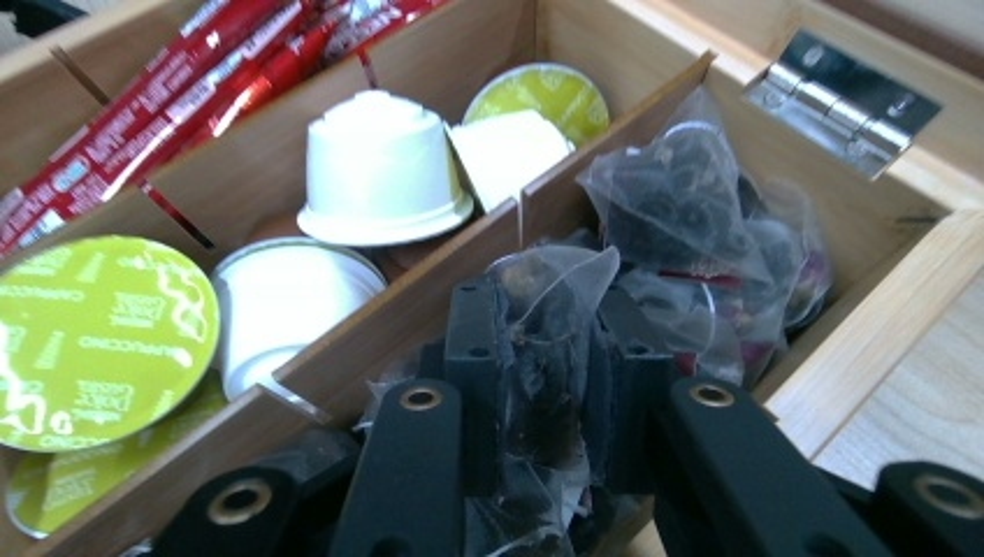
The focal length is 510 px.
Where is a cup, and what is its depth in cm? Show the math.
Pixel: (388, 198)
Edges: (385, 93), (385, 244)
Apparent span = 244 - 93 = 151 px
Actual span ≈ 4.3 cm
Depth = focal length · actual span / apparent span = 510 · 4.3 / 151 = 14.5 cm
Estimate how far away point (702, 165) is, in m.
0.12
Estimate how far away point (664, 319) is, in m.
0.11
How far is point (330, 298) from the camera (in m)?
0.13
